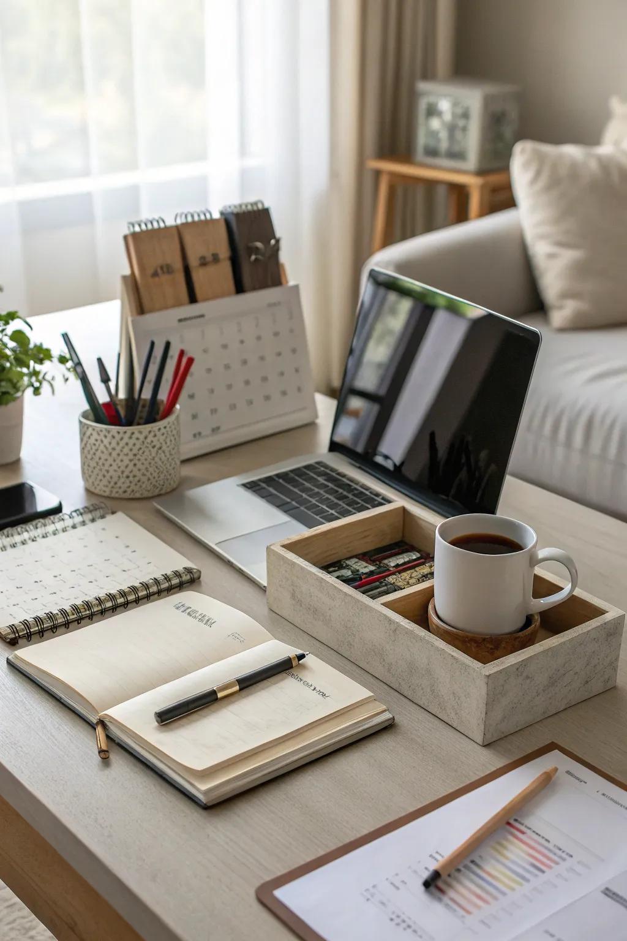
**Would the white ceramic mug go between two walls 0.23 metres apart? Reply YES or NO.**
YES.

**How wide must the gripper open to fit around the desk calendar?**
roughly 0.18 metres

